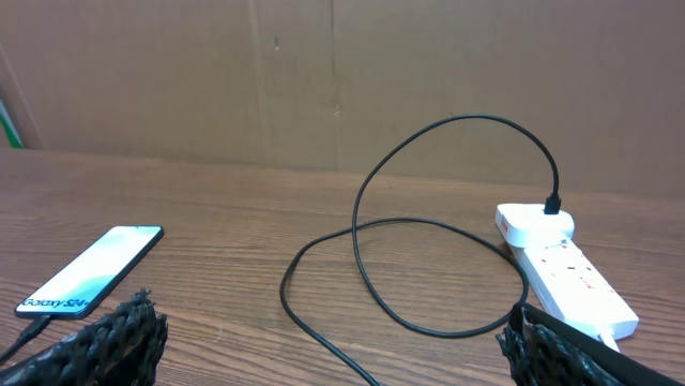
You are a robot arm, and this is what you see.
The axial distance from the jaws to the socket is 20.7cm.
The Euclidean distance from the gripper fingertips to the phone is 41.5cm.
Compared with the jaws, the socket is off to the right.
